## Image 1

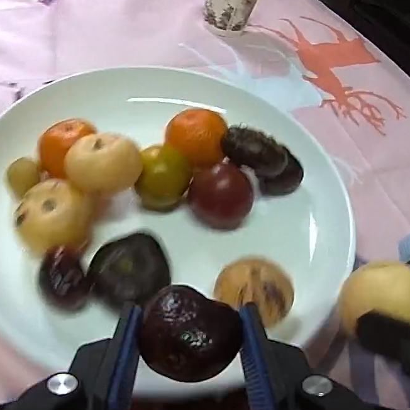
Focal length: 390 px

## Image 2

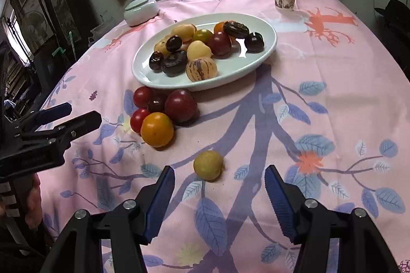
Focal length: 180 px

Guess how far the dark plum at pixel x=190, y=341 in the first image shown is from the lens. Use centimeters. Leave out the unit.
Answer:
10.7
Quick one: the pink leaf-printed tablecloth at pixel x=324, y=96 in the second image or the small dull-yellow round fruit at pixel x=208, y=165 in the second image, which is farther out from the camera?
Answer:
pink leaf-printed tablecloth
